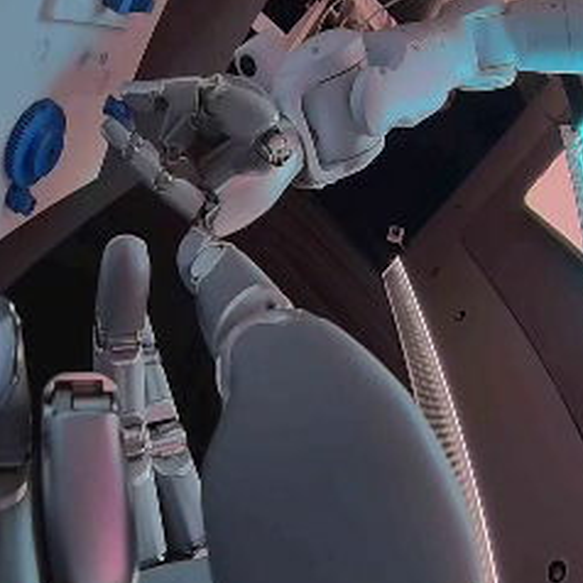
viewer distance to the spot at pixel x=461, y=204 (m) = 2.69
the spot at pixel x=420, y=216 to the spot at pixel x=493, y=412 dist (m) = 1.70
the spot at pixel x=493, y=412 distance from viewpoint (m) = 1.55
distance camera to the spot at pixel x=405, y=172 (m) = 2.79
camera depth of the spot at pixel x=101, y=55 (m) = 0.24
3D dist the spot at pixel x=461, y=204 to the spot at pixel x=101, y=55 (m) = 2.97
